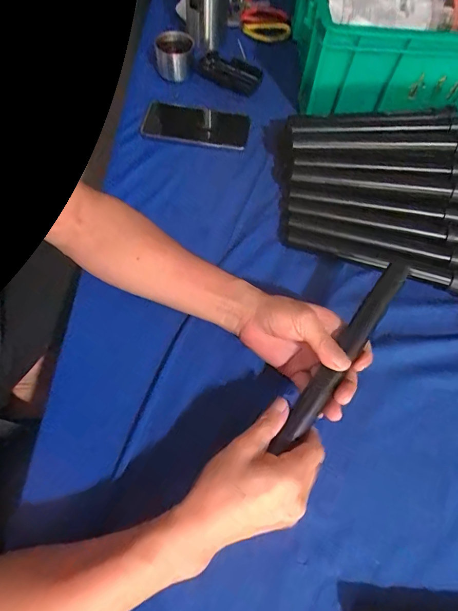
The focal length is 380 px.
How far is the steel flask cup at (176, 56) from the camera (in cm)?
62.6
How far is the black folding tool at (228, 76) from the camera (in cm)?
66.2
